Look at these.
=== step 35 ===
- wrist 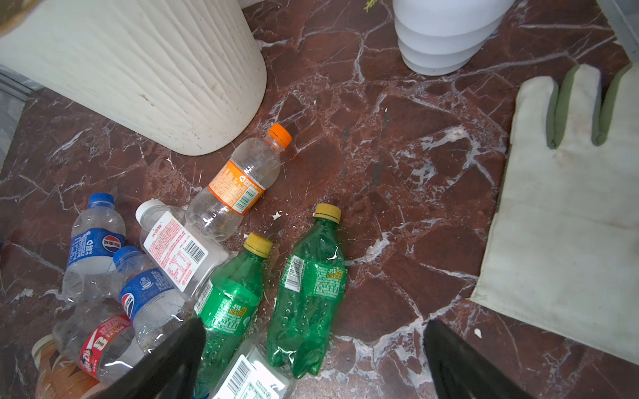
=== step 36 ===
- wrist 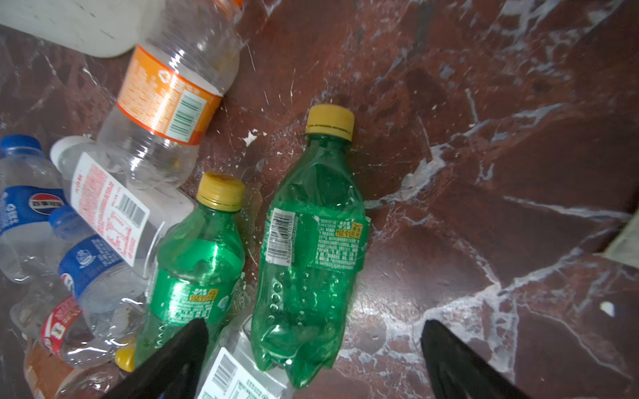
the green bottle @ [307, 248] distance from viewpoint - 13.8 cm
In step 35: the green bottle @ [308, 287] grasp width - 6.5 cm
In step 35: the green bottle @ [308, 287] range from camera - 22.9 cm
